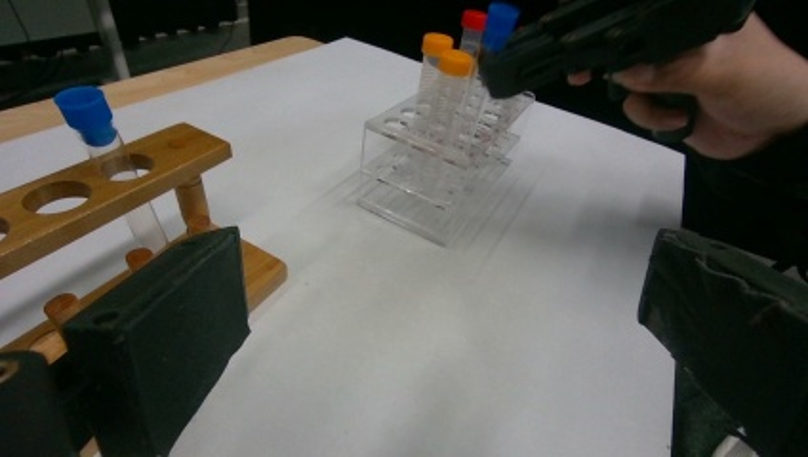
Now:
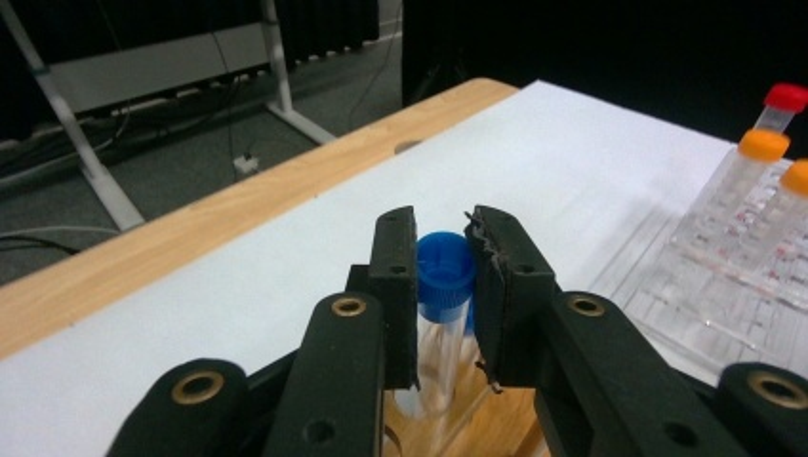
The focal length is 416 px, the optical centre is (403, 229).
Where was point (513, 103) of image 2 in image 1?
[315, 53]
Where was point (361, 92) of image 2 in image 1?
hidden
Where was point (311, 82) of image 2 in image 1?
[158, 59]
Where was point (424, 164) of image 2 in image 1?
[208, 96]
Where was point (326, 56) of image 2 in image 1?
[177, 34]
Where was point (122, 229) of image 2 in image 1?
out of view
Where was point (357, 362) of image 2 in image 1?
on the gripper
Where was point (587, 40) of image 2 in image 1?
[417, 18]
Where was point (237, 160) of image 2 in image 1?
hidden
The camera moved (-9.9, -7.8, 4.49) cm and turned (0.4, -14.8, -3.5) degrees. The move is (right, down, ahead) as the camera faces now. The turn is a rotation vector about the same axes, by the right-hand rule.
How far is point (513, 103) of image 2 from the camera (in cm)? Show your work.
Match in image 1: (315, 53)
Lens distortion: small
Corrected for the turn = (315, 53) rotated by (-0.4, 14.8, 3.5) degrees = (434, 58)
Shift in x = 434 - 513 = -79 px
Pixels from centre = 434 - 403 = 31 px
Depth = (focal length * move right - pixels from centre * move ahead) / shift = (416 * (-9.9) - 31 * 4.49) / (-79) = (-4118.4 - 139.19) / (-79) = -4257.59 / (-79) = 53.9 cm
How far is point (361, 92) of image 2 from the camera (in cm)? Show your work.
Match in image 1: hidden, so can't triangulate
Depth by eye ~ 202.8 cm
